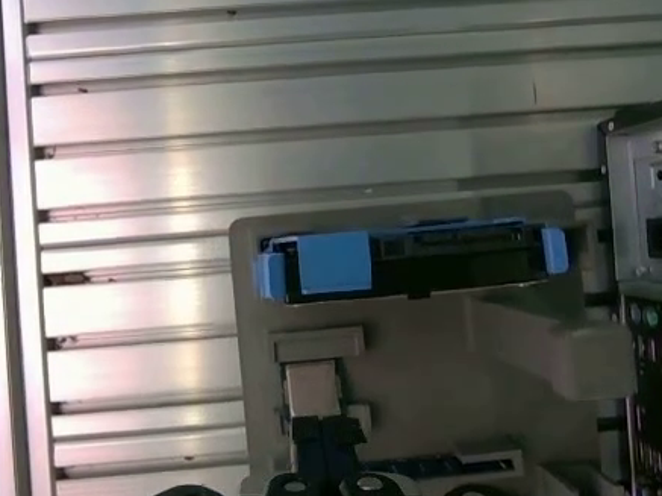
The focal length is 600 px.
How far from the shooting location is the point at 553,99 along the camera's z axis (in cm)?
39.5

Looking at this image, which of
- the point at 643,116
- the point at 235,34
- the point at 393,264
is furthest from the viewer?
the point at 235,34

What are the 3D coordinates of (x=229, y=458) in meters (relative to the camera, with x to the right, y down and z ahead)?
(-0.064, 0.131, 0.378)

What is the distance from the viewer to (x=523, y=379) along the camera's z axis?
0.389 meters

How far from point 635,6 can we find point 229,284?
32.1 cm

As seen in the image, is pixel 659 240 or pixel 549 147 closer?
pixel 659 240

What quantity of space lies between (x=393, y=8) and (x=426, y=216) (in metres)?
0.137

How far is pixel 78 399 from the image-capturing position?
1.208ft

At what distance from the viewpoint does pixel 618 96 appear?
0.400 meters

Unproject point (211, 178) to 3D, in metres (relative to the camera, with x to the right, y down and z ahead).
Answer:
(-0.076, -0.044, 0.374)

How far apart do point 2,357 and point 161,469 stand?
12.1 cm

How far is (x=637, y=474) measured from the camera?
0.385 metres

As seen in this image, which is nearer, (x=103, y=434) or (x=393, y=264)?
(x=393, y=264)

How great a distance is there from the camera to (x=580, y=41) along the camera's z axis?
0.397 m

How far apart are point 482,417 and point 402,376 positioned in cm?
5.6

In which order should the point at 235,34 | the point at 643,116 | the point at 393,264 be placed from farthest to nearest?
1. the point at 235,34
2. the point at 643,116
3. the point at 393,264

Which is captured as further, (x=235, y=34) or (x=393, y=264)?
(x=235, y=34)

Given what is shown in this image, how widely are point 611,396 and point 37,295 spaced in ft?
1.037

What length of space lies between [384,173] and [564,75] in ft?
0.443

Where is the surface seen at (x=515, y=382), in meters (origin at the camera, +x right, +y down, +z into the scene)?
(0.114, 0.083, 0.388)

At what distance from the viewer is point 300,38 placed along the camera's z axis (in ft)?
1.244

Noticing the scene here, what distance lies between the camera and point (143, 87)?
37.0 centimetres

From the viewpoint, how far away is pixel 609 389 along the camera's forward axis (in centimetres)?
24.7
